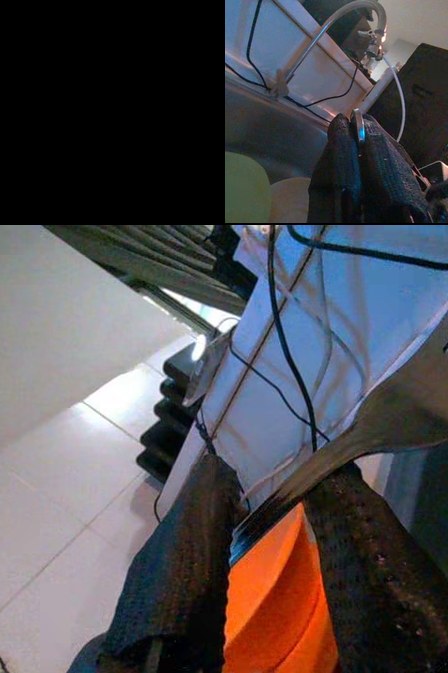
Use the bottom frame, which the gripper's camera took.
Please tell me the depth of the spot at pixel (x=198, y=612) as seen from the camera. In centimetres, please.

About 6.1 cm.

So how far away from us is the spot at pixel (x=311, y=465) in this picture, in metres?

Its depth is about 0.089 m.

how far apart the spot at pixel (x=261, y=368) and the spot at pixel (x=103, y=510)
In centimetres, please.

Looks like 59.1 cm.

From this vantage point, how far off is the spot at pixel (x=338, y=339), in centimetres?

Approximately 47.4 cm.

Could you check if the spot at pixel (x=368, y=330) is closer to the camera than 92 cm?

Yep.

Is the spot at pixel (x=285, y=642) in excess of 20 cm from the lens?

Yep.

